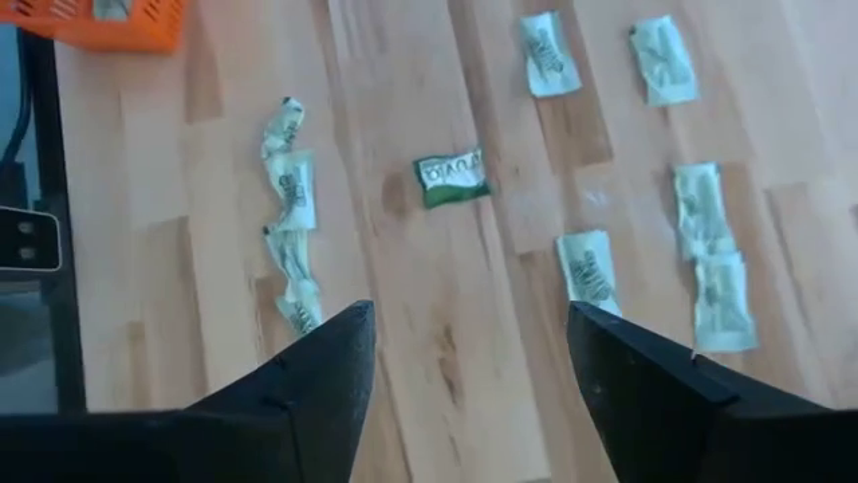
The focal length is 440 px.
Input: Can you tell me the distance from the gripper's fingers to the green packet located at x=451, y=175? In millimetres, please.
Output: About 200 mm.
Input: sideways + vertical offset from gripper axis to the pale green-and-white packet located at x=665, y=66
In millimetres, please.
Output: About 146 mm right and 65 mm up.
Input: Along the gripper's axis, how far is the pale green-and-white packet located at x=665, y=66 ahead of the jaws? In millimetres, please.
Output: Close to 223 mm.
